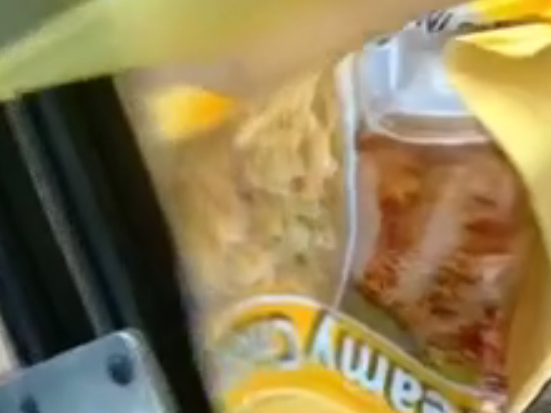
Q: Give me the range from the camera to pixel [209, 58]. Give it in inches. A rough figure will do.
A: 9 in
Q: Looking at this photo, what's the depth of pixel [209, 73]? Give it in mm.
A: 219 mm
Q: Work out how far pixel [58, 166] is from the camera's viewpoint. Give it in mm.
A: 233 mm
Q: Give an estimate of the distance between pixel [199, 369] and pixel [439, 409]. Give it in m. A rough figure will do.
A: 0.11 m
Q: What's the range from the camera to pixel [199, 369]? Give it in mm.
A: 224 mm
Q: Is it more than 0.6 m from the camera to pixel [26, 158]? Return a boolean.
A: False
